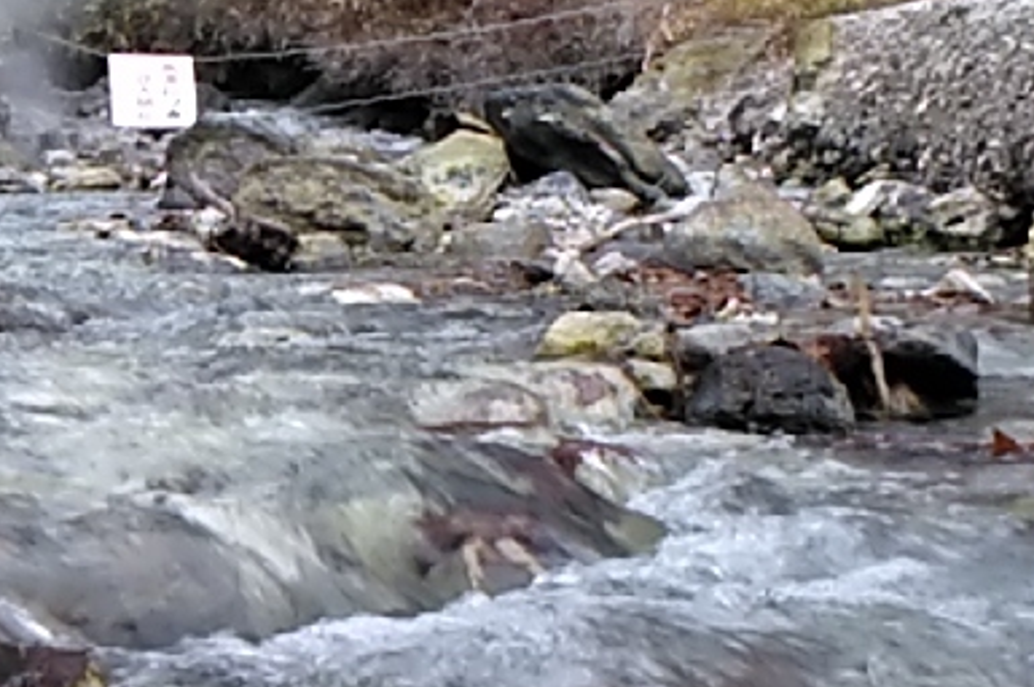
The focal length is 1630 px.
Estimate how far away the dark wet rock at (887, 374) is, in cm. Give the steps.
Edge pixels: (832, 373), (979, 373)
Physical size ≈ 31.0 cm
Size in the image = 979 − 832 = 147 px
Distance = focal length × physical size / size in the image = 1630 × 31.0 / 147 = 343.7 cm
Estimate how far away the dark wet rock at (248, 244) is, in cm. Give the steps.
Edge pixels: (210, 231), (297, 256)
Physical size ≈ 33.9 cm
Size in the image = √((297 − 210)² + (256 − 231)²) = 91 px
Distance = focal length × physical size / size in the image = 1630 × 33.9 / 91 = 607.2 cm
